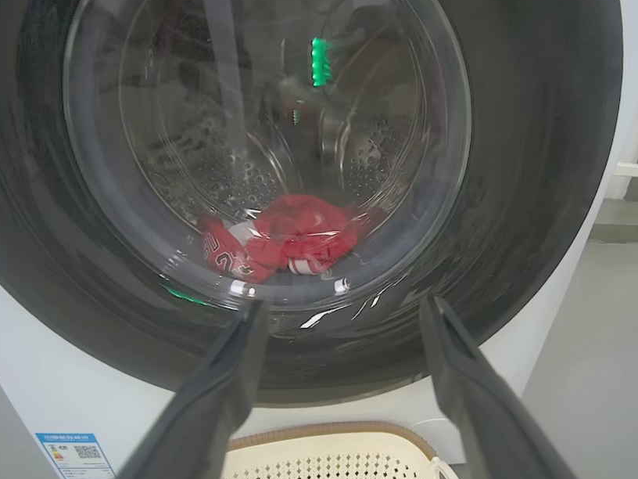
Pixel 366,3 is how far from the camera? Give it in cm. Reply in plain English.
Answer: The depth of pixel 366,3 is 28.5 centimeters.
what depth is pixel 86,345 at
Give it in cm. Reply in plain English.
Answer: Looking through the camera, pixel 86,345 is about 34.7 centimeters away.
How far do you reckon pixel 567,62 is from pixel 516,415? Give it in cm. Reply in plain English.
Answer: The distance of pixel 567,62 from pixel 516,415 is about 26.4 centimeters.
Estimate the distance between the camera and pixel 99,394. Give it in cm. Reply in plain English.
Answer: The distance between the lens and pixel 99,394 is 41.6 centimeters.
distance pixel 99,394 and pixel 86,345
Give it in cm. Reply in plain English.
Answer: The Euclidean distance from pixel 99,394 to pixel 86,345 measures 10.5 centimeters.
Which is closer to the camera if you compare pixel 313,117 and pixel 516,415? Reply in plain English.
Answer: Of pixel 313,117 and pixel 516,415, the shallower in depth is pixel 516,415.
What is the distance between the camera and pixel 44,312? Give it in cm. Reply in plain English.
Answer: Pixel 44,312 appears at a camera distance of 33.1 centimeters.
How far back from the lens is pixel 567,62? Give it in cm. Reply in plain English.
Answer: From where the picture was taken, pixel 567,62 is about 24.1 centimeters away.
